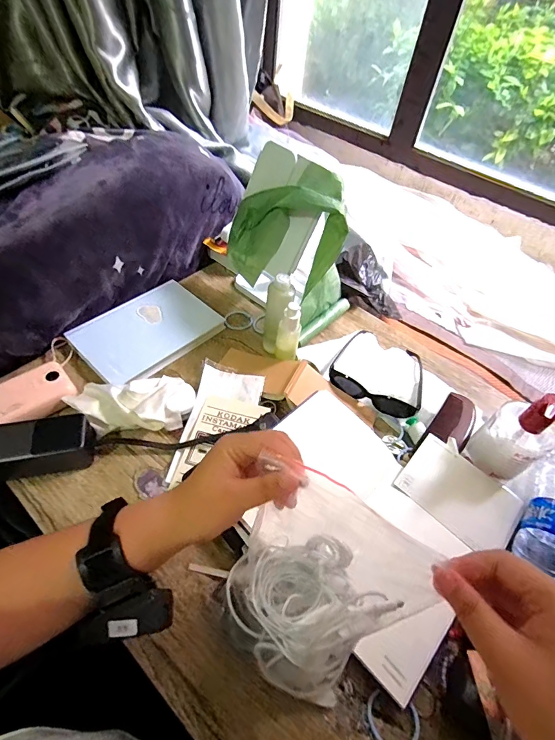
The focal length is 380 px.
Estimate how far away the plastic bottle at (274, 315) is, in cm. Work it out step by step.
Endpoints: (284, 274), (272, 354)
True size ≈ 12.3 cm
Apparent size = √((284 − 272)² + (354 − 274)²) = 81 px
Distance = focal length × true size / apparent size = 380 × 12.3 / 81 = 57.7 cm
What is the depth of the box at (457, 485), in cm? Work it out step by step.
Endpoints: (412, 456), (511, 536)
True size ≈ 16.0 cm
Apparent size = √((511 − 412)² + (536 − 456)²) = 127 px
Distance = focal length × true size / apparent size = 380 × 16.0 / 127 = 47.9 cm
